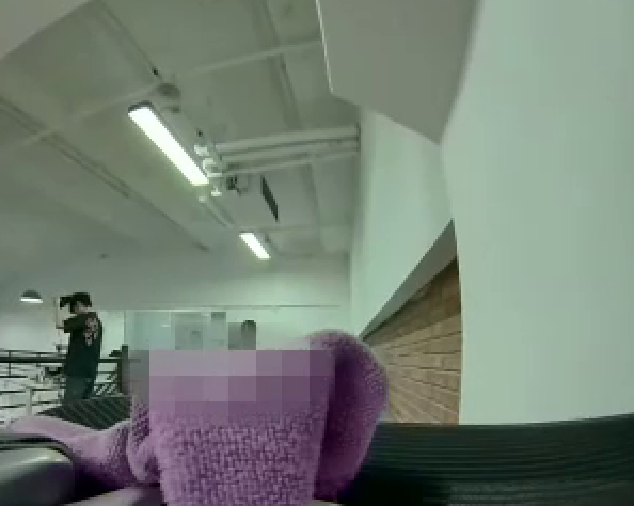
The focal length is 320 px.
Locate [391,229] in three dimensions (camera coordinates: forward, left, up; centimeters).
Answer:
(147.9, -32.4, 10.5)

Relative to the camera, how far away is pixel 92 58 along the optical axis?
6.362ft

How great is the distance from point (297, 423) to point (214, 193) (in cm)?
336.9

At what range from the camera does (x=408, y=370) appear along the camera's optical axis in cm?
164.9

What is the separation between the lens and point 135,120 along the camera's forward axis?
2127mm

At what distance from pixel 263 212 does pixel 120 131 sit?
1747 mm

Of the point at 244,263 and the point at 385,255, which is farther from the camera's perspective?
the point at 244,263

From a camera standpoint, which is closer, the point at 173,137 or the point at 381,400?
the point at 381,400

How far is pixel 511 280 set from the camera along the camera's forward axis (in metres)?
0.34

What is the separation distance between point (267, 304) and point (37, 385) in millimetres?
3281

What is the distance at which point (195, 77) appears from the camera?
2354 millimetres

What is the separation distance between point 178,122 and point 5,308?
13.696 ft

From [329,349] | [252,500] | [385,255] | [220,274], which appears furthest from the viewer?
[220,274]

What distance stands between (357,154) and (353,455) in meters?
2.79

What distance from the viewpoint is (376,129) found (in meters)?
1.70

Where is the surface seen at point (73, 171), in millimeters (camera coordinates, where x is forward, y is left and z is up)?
(3009, 2629, 1080)

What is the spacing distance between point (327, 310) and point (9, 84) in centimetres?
458.8

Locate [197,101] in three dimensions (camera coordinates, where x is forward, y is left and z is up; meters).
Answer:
(2.592, 0.926, 1.326)

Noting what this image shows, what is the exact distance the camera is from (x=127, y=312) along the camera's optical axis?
4.22 m

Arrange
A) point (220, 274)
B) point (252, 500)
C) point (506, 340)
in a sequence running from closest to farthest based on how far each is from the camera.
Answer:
point (252, 500)
point (506, 340)
point (220, 274)

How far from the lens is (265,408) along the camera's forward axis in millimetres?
69

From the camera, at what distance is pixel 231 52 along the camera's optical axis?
218.3 centimetres

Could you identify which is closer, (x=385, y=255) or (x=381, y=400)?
(x=381, y=400)
